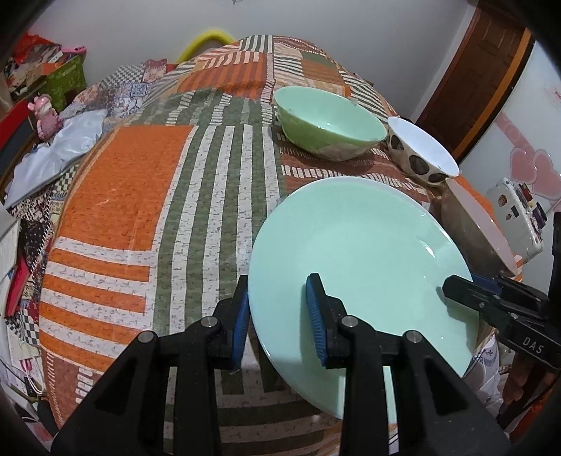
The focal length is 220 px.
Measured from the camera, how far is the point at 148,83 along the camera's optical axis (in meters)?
0.61

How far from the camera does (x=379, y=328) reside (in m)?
0.12

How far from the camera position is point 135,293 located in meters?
0.12

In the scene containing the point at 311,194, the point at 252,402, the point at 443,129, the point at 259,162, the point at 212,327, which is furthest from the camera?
the point at 443,129

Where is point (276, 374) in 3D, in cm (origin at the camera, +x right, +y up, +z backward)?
(-0.3, -8.8, -10.6)

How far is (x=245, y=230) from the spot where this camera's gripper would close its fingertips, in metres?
0.05

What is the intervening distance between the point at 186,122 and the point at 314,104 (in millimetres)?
179

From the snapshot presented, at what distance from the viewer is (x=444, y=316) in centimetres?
12.0

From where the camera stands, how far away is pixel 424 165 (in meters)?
0.23

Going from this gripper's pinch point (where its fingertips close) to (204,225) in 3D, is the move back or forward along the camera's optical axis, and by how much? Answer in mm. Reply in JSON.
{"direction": "forward", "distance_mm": 32}

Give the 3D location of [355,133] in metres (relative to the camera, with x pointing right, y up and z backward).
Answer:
(0.101, 0.127, -0.263)

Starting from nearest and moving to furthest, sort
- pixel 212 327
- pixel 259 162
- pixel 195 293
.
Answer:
pixel 212 327 < pixel 195 293 < pixel 259 162

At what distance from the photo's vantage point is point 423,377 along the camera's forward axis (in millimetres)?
42

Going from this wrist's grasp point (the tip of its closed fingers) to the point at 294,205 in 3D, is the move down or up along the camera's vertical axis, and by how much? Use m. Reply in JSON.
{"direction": "up", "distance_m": 0.050}

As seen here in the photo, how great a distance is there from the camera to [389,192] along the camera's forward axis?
18.0 centimetres

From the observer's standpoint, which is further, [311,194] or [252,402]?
[311,194]

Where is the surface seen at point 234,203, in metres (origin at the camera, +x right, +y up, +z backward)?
(-0.039, 0.019, -0.177)

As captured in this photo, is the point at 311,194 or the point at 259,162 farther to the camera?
the point at 259,162

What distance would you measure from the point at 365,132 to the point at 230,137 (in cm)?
17.3

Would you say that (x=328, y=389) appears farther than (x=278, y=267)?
No

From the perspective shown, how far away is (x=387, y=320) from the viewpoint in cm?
12.0

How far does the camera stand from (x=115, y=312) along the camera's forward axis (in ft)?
0.35

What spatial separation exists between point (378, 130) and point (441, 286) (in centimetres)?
19.5

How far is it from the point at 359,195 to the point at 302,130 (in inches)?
3.51

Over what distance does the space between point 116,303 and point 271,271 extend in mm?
115

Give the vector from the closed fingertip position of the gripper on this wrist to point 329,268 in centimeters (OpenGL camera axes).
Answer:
(3.2, 0.7, -0.7)

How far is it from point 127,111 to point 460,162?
1844 mm
